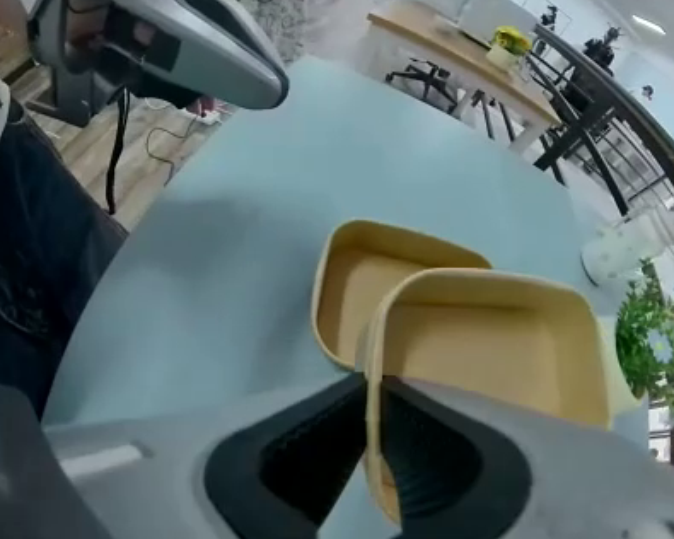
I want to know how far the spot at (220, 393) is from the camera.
18.3 cm

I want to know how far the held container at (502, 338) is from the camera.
14.3 cm

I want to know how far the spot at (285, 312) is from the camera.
21.6 cm

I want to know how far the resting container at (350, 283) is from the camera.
22.7 cm

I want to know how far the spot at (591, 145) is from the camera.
64.0 cm

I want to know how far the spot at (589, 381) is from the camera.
11.9 cm

